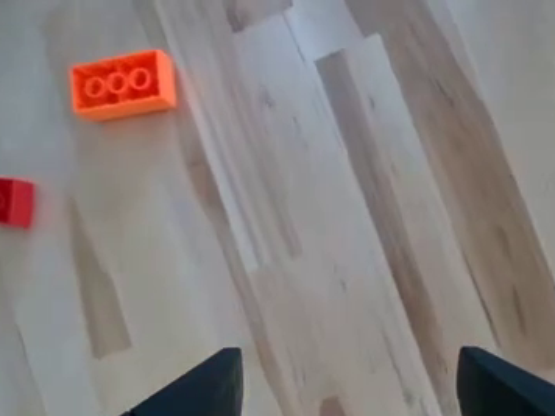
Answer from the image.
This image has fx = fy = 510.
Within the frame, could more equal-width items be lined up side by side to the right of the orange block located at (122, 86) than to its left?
Yes.
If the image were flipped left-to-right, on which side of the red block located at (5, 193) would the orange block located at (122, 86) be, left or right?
Left.
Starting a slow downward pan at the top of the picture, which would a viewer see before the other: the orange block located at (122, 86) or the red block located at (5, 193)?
The orange block.
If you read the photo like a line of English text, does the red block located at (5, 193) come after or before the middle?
Before.
